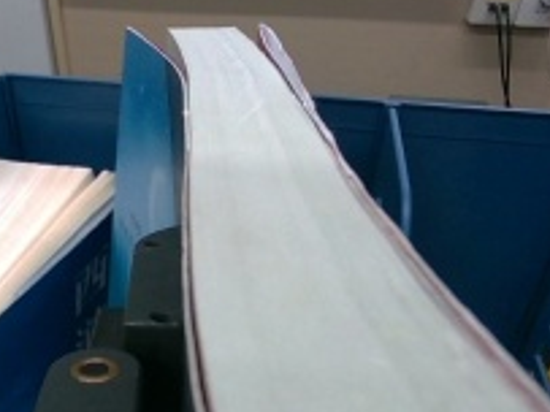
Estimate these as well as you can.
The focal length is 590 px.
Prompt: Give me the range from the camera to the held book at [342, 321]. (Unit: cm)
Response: ~7.1 centimetres

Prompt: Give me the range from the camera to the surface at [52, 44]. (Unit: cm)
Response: ~137.1 centimetres

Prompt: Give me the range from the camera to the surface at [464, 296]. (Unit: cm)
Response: ~28.6 centimetres

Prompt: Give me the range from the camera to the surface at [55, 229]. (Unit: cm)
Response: ~20.4 centimetres

